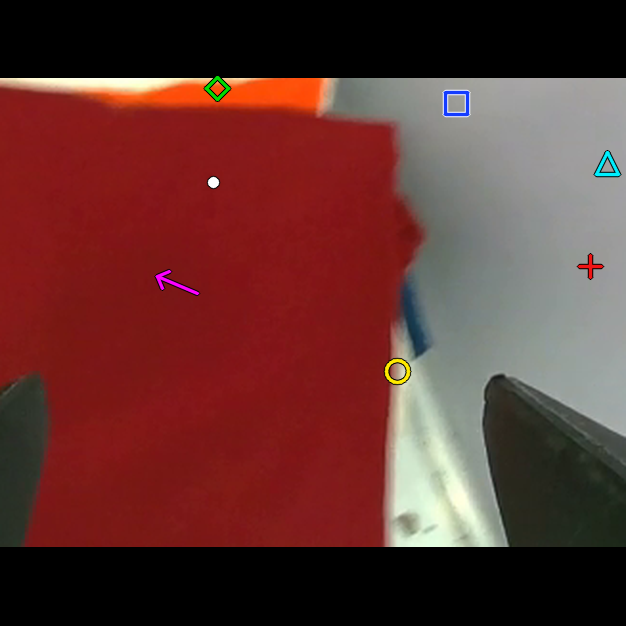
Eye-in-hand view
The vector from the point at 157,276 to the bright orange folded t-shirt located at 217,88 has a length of 8.5 centimetres.
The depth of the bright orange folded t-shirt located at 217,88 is 31.3 centimetres.
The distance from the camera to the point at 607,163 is 29.3 centimetres.
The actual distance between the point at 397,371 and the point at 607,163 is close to 11.9 centimetres.
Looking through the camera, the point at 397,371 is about 33.0 centimetres away.
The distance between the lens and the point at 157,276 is 28.9 centimetres.
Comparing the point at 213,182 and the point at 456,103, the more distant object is the point at 456,103.
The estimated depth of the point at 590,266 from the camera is 32.0 centimetres.
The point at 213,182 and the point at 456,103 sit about 12.6 centimetres from each other.
